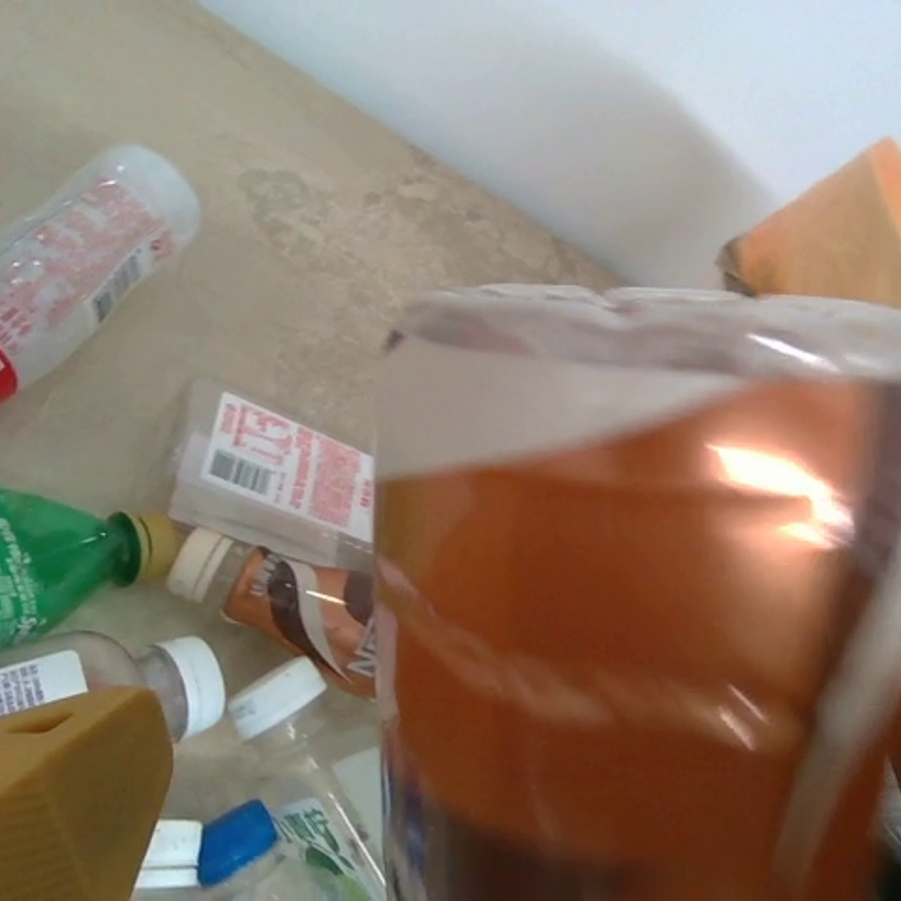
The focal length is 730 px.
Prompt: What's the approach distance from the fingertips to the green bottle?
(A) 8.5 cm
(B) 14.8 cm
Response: (B)

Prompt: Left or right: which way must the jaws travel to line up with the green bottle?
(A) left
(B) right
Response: (A)

